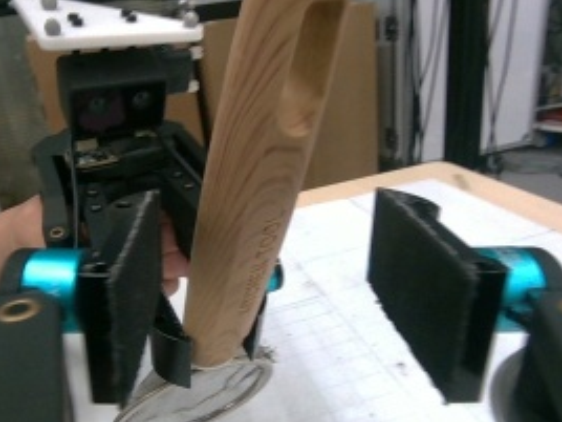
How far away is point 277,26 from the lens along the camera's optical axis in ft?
0.23

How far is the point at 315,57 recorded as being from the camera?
3.06 inches

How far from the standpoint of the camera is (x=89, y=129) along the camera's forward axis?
189 millimetres

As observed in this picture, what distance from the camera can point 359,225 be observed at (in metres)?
0.56

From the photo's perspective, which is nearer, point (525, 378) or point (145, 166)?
point (525, 378)

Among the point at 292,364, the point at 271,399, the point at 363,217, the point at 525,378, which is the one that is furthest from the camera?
the point at 363,217

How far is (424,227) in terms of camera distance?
8.4 cm

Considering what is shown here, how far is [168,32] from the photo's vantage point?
17.9 centimetres

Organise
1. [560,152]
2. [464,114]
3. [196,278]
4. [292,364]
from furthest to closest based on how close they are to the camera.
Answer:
[560,152], [464,114], [292,364], [196,278]

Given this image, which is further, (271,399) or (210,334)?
(271,399)

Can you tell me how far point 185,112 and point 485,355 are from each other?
6.184ft

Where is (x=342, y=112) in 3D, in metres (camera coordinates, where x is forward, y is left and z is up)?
(2.055, -0.265, 0.434)

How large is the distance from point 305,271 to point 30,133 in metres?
2.43

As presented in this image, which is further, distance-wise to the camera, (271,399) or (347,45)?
(347,45)

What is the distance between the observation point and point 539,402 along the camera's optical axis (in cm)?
6.9

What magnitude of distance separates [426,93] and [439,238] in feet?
4.70

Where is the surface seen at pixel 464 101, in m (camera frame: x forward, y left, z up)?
(1.430, -0.538, 0.325)

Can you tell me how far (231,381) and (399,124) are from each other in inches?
84.82

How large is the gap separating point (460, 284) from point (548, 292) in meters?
0.01

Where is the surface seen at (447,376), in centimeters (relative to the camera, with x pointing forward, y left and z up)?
(7.8, -2.7, -2.7)

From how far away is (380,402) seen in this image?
31.6cm

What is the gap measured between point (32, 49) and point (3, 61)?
0.87 metres

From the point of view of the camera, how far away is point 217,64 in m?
1.77
